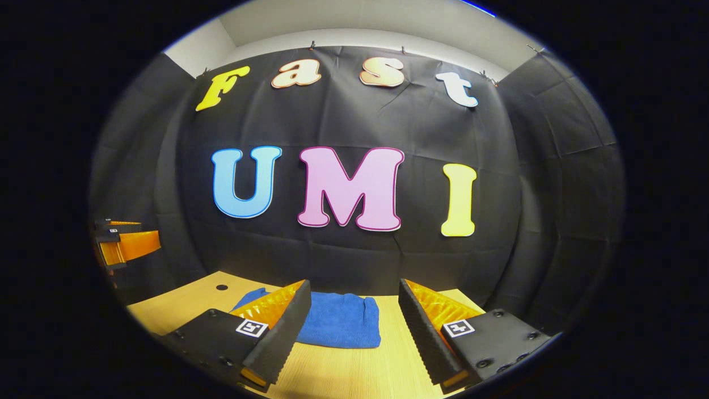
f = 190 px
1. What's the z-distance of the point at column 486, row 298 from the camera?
Roughly 60.1 centimetres.
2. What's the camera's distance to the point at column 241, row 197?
Roughly 58.5 centimetres.
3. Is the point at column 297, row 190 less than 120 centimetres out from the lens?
Yes.
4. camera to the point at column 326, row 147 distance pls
Roughly 59.2 centimetres.
